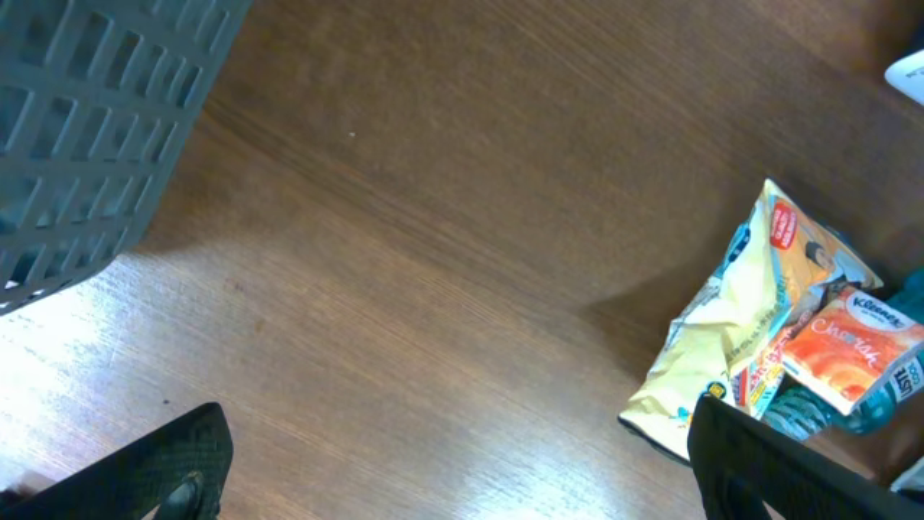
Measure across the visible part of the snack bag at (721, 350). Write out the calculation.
True size ≈ 17.9 cm
Opposite edges: (647, 437), (825, 230)
Apparent size = √((825 - 647)² + (437 - 230)²) = 273 px
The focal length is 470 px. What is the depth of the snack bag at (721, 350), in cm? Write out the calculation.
Distance from the camera = focal length × true size / apparent size = 470 × 17.9 / 273 = 30.8 cm
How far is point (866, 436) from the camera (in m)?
0.381
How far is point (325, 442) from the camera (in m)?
0.361
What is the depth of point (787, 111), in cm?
34.5
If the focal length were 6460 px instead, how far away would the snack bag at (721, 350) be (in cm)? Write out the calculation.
Distance from the camera = focal length × true size / apparent size = 6460 × 17.9 / 273 = 423.6 cm
